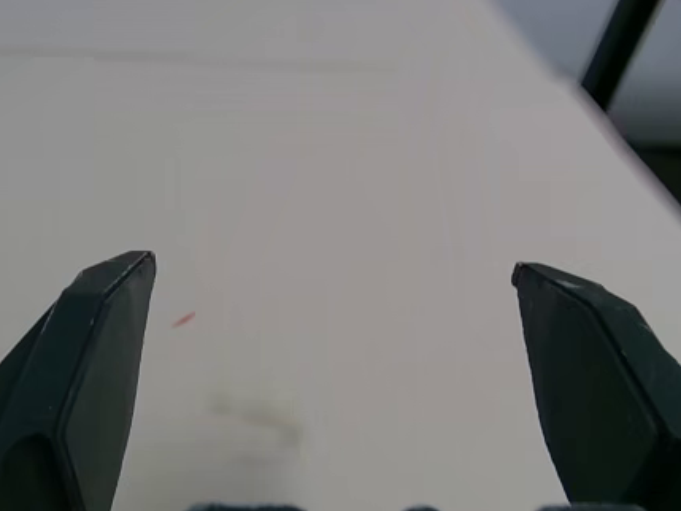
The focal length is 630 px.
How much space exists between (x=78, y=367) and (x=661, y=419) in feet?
0.24

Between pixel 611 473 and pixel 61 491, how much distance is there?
73 mm

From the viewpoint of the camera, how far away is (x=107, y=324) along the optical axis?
0.298 ft

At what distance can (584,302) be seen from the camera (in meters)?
0.10

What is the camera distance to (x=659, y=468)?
0.08m

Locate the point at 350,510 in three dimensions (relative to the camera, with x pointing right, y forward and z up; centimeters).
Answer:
(0.2, 16.4, -6.6)

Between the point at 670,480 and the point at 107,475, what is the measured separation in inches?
2.97

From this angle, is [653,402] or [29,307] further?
[29,307]

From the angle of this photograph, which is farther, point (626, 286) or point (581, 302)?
point (626, 286)

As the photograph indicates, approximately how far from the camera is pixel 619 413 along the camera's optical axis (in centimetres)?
8.6

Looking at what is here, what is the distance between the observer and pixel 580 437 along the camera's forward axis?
97 millimetres

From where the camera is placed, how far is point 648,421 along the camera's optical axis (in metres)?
0.08

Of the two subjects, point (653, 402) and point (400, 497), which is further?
point (400, 497)

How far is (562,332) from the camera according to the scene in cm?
10.4

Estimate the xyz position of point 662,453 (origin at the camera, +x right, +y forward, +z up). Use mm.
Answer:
(38, 78, -24)

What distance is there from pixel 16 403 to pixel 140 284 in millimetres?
37

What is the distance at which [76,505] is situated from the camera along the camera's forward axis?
7.9 cm
